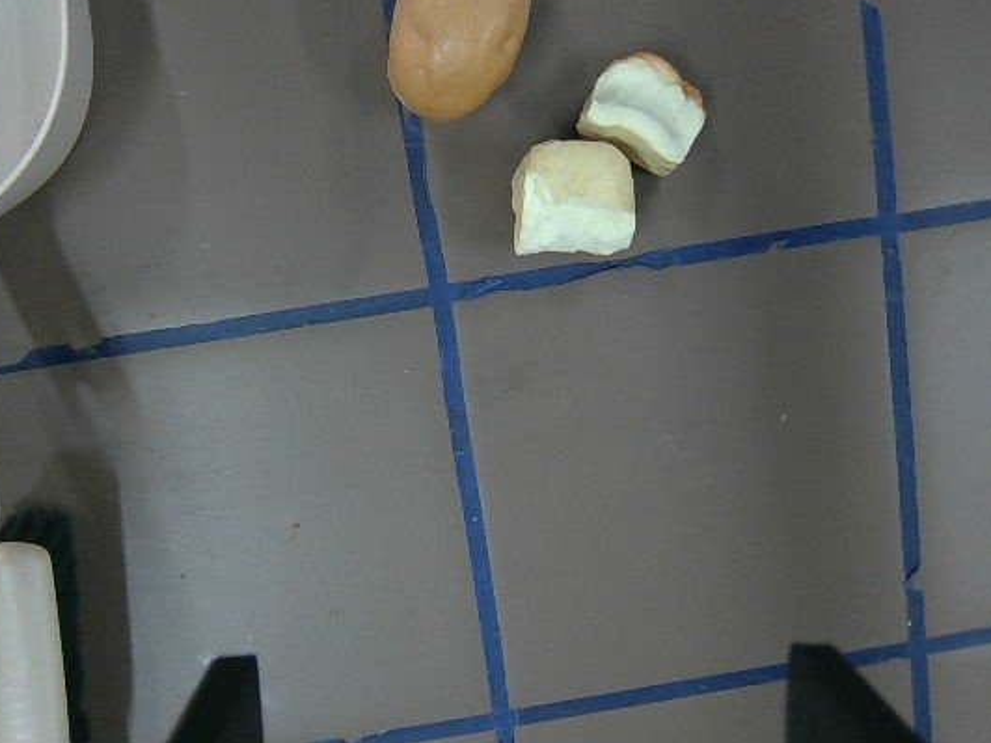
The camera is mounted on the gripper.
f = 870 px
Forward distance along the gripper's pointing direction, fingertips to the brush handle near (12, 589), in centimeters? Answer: ~23.2 cm
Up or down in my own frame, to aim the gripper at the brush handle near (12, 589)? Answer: down
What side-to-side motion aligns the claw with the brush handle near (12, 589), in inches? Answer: left by 8.5 in
